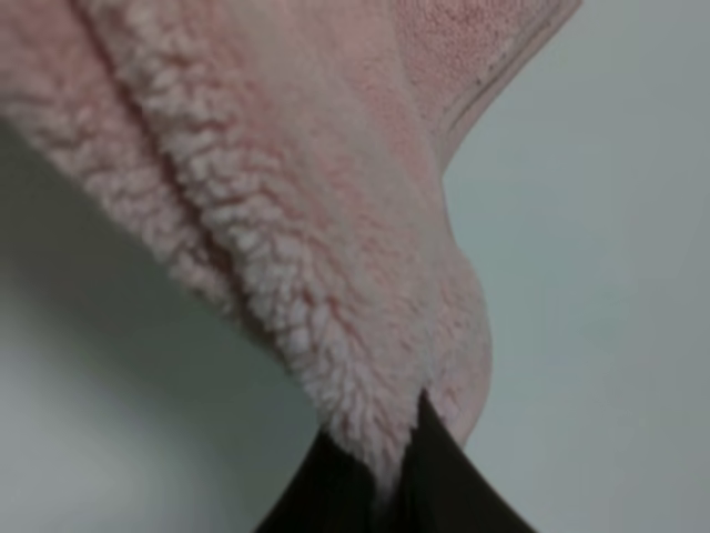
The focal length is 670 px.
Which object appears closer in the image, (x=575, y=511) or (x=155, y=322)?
(x=155, y=322)

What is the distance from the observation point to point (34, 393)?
220 mm

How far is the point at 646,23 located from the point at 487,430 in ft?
0.595

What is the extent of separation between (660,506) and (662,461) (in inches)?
0.98

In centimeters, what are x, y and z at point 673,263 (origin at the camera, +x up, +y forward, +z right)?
(0.3, 31.1, 14.4)

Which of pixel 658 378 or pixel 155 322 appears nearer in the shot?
pixel 155 322

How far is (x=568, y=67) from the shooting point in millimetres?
271

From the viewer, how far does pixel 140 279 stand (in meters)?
0.223

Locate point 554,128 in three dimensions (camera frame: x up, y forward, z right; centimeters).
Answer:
(5.7, 27.4, 7.9)

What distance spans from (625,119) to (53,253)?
227 mm

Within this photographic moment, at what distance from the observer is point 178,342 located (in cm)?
23.2

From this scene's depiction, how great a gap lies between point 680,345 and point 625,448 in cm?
5.5

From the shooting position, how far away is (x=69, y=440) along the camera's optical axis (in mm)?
227

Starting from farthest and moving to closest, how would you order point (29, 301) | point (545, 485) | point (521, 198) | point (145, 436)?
point (545, 485) > point (521, 198) > point (145, 436) > point (29, 301)

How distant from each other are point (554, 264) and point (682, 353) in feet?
0.296

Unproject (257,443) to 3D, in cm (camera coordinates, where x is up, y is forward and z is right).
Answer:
(-6.4, 25.1, -3.7)

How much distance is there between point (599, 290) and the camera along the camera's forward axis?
0.979ft

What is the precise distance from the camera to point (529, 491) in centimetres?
30.5

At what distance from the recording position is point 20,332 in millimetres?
214

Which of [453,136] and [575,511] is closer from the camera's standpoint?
[453,136]

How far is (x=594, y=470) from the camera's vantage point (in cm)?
31.7

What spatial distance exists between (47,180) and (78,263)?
0.027 meters

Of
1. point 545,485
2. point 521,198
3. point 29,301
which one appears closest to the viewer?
point 29,301
